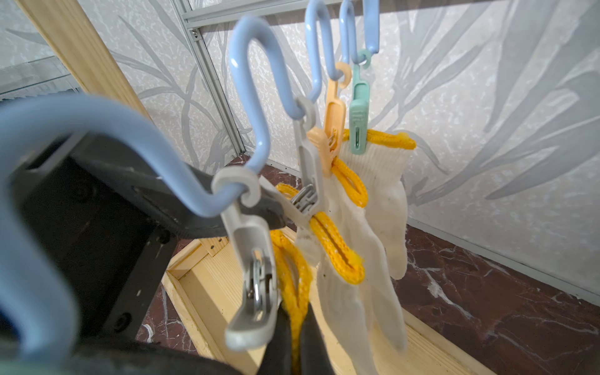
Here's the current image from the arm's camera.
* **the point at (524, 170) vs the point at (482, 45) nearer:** the point at (482, 45)
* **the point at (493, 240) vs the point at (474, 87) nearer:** the point at (474, 87)
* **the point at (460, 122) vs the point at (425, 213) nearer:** the point at (460, 122)
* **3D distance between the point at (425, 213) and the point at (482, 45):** 292mm
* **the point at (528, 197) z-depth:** 318mm
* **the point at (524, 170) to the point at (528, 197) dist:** 44mm
